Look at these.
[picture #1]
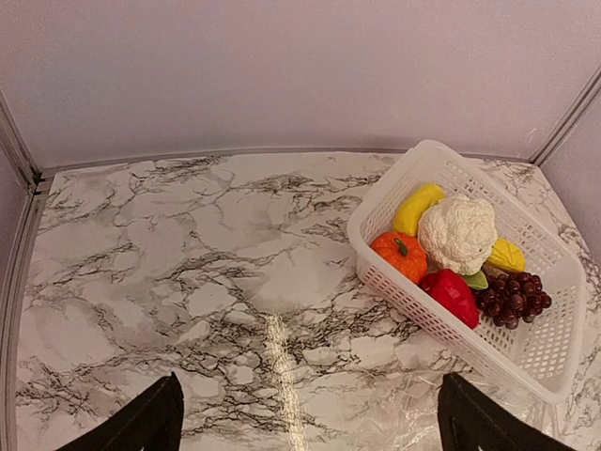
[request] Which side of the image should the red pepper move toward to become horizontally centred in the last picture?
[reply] left
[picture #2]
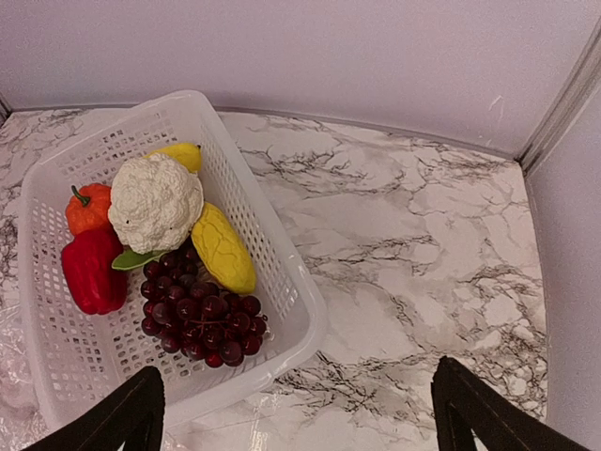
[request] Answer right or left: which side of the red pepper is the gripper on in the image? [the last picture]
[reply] right
